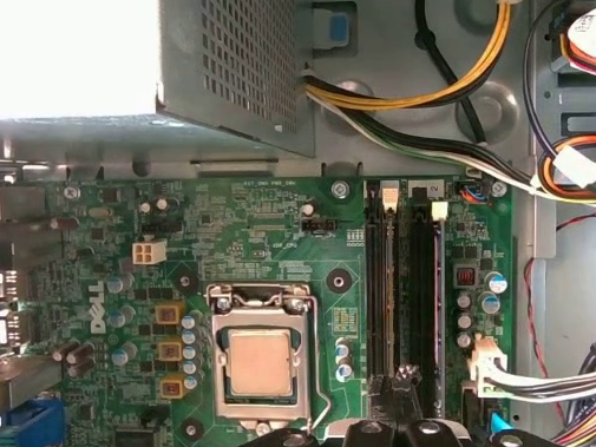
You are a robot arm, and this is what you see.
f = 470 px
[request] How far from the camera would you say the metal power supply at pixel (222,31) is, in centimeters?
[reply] 10.7 cm.
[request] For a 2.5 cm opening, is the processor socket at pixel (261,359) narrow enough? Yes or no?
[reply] No.
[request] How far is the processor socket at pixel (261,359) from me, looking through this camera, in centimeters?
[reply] It's about 22.0 cm away.
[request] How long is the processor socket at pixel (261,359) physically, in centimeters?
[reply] Probably 6.7 cm.
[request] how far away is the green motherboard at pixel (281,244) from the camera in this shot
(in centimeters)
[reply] The depth is 22.3 cm.
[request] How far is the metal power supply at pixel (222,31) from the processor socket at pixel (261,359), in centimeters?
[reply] It's about 15.9 cm.
